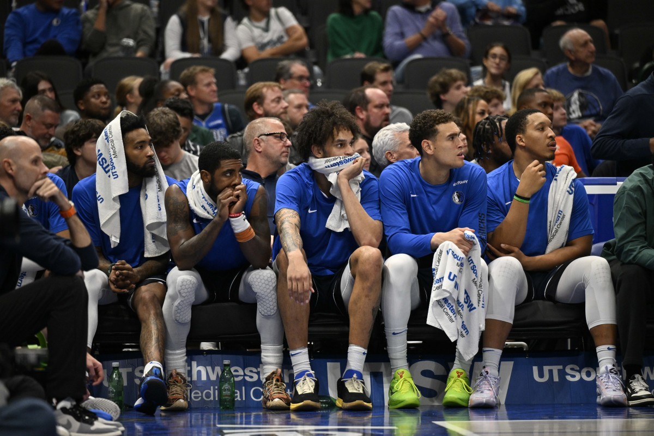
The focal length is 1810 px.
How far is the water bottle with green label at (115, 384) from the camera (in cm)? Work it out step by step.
Edge pixels: (118, 362), (118, 406)
True size ~ 24.0 cm
Size in the image = 406 - 362 = 44 px
Depth = focal length * true size / size in the image = 1810 * 24.0 / 44 = 987.3 cm
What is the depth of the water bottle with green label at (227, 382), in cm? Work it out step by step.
Edge pixels: (226, 360), (227, 410)
True size ~ 27.6 cm
Size in the image = sqrt((227 - 226)**2 + (410 - 360)**2) = 50 px
Depth = focal length * true size / size in the image = 1810 * 27.6 / 50 = 999.1 cm
